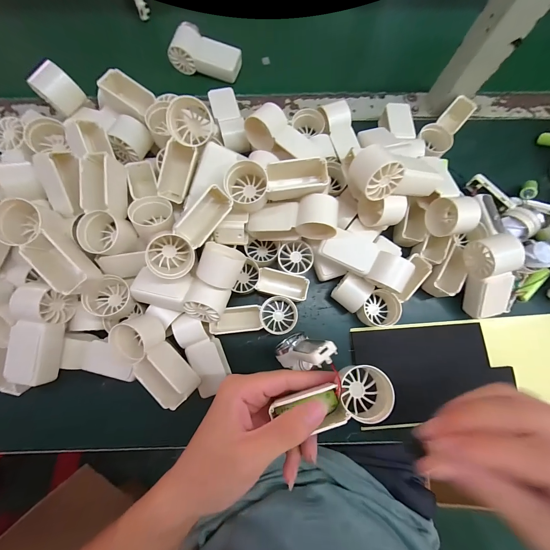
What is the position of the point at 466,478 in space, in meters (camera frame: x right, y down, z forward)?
(0.103, 0.110, 0.141)

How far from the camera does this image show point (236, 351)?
0.987 feet

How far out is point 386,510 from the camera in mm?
321

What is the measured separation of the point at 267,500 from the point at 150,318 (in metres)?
0.268

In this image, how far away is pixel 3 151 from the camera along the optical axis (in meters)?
0.275

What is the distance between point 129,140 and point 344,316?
1.002ft

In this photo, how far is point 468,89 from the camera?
12.80 inches

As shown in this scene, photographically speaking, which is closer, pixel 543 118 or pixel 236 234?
pixel 236 234

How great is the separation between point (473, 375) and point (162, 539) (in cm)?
38.6

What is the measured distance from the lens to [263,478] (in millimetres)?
349

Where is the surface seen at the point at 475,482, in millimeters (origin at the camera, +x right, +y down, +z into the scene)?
(107, 110, 140)

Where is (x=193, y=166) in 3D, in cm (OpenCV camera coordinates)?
(-7.9, -10.5, 25.5)

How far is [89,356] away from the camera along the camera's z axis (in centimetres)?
27.2

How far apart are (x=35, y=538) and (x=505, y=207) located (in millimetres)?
1046

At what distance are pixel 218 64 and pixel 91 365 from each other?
414 mm

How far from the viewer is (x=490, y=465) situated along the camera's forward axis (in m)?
0.138

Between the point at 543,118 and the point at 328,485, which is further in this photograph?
the point at 543,118

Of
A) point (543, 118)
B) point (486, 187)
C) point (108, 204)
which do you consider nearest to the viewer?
point (108, 204)

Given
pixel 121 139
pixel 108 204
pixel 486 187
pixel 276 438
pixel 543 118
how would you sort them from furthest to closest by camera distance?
pixel 543 118, pixel 486 187, pixel 121 139, pixel 108 204, pixel 276 438

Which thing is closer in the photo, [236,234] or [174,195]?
[236,234]

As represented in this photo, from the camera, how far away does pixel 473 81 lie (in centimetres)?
31.5

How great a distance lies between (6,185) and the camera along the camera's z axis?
23.4 centimetres

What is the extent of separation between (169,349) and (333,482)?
0.908 ft
